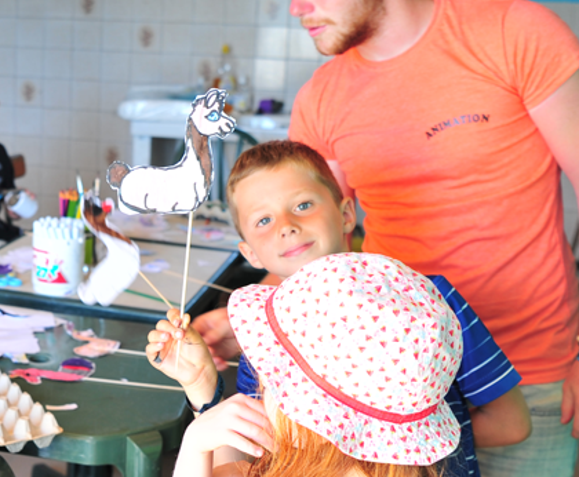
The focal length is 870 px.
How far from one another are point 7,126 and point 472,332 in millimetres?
4534

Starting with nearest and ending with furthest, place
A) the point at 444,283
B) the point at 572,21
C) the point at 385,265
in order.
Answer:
the point at 385,265
the point at 444,283
the point at 572,21

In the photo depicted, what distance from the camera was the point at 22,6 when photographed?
5.08 meters

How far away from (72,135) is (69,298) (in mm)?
3317

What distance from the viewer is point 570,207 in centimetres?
480

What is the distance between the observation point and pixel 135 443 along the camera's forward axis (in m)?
1.45

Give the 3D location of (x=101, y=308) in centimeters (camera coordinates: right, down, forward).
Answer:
(-44, 16, 202)

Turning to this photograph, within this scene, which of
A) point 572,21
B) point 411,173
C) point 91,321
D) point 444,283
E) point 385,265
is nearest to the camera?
point 385,265

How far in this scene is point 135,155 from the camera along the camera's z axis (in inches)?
182

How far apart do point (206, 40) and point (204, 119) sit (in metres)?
3.94

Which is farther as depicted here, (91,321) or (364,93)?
(91,321)

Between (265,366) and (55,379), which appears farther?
(55,379)

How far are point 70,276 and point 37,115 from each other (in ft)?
11.2

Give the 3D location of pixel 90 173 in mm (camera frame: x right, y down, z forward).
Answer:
(-1224, -403, 5262)

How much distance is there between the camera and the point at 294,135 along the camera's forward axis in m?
1.73

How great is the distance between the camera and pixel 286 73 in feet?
16.1

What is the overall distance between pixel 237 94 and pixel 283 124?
0.49 metres

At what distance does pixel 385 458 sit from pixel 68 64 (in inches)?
181

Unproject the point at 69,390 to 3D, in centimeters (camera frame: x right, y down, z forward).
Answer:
(-42, 29, 161)

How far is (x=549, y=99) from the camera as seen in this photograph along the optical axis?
4.85 feet

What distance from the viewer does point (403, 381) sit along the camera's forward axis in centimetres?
93

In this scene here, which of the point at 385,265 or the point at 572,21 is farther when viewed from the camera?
the point at 572,21

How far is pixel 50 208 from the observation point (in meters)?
5.13
